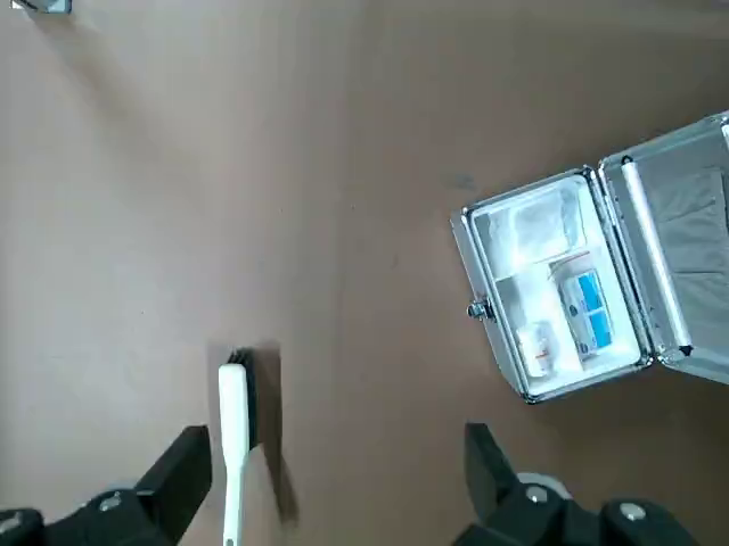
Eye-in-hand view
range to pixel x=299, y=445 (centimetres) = 66.1
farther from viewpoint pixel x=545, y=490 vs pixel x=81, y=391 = pixel x=81, y=391
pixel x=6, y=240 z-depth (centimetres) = 65.8
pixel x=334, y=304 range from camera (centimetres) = 64.4
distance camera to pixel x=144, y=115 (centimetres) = 63.8
